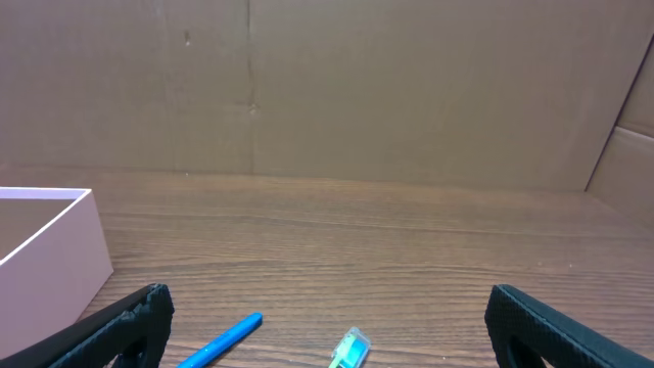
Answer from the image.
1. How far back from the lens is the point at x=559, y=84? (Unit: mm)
579 mm
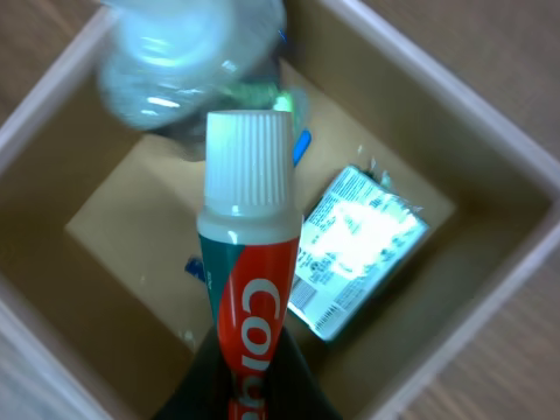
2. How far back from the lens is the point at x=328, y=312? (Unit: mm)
213 mm
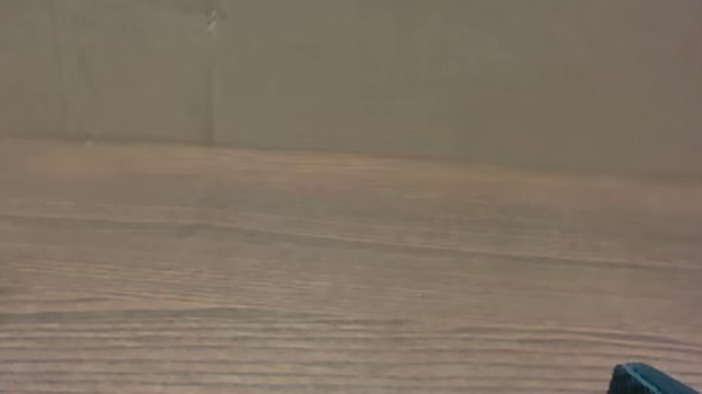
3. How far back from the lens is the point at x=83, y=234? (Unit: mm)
466 mm
